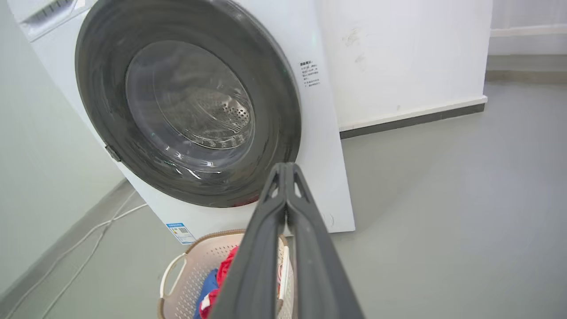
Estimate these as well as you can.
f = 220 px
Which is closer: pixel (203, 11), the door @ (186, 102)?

pixel (203, 11)

